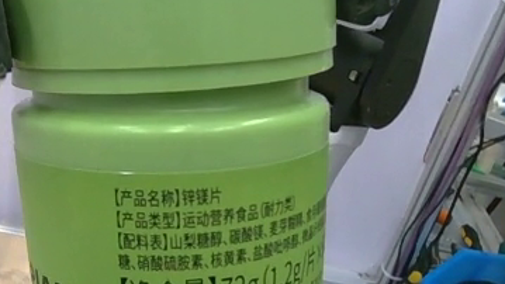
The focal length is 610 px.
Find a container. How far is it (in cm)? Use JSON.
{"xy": [170, 20], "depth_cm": 7.1}
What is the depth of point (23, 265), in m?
0.77
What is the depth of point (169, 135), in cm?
7.5
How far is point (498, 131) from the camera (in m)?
0.76
